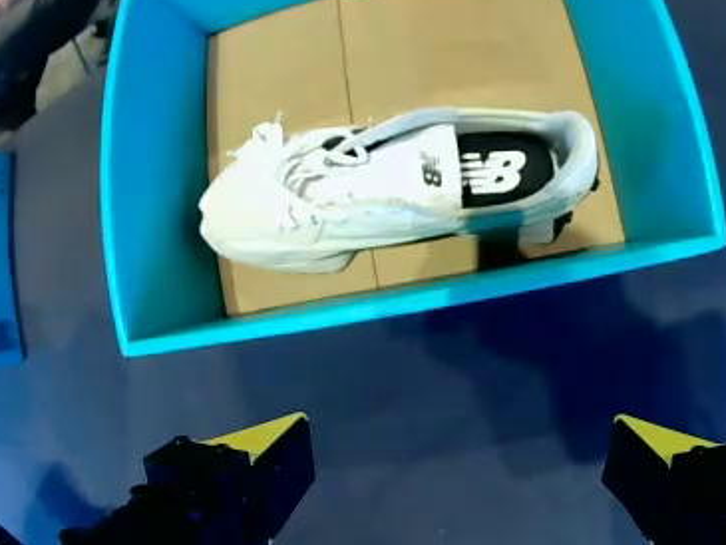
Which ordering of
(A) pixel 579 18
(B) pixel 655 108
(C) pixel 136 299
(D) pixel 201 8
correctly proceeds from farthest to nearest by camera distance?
1. (D) pixel 201 8
2. (A) pixel 579 18
3. (C) pixel 136 299
4. (B) pixel 655 108

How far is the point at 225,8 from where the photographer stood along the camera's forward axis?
33.3cm

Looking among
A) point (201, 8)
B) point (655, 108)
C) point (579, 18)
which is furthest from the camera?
point (201, 8)

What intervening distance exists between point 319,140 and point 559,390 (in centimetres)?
27.3

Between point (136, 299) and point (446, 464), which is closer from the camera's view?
point (136, 299)

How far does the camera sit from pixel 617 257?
0.176m

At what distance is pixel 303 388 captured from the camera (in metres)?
0.362

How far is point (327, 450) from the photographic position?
0.360m

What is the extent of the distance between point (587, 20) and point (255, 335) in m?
0.341

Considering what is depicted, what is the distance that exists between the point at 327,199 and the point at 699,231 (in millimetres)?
231

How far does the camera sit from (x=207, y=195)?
0.308 meters

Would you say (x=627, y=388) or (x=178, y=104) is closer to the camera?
(x=627, y=388)

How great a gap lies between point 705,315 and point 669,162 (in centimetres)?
18.0

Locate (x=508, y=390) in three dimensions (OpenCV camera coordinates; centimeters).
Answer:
(11.8, 10.0, 32.4)

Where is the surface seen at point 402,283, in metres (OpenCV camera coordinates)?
(0.031, 0.009, 0.332)

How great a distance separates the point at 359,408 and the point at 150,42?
1.186ft

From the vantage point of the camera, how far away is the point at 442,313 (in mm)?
334

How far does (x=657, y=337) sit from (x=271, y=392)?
350mm

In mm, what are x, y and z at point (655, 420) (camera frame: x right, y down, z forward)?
(258, 140, 295)

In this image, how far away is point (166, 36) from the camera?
30.2 centimetres

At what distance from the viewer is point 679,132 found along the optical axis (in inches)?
7.23

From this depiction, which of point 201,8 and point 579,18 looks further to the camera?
point 201,8

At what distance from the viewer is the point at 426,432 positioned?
34.0cm
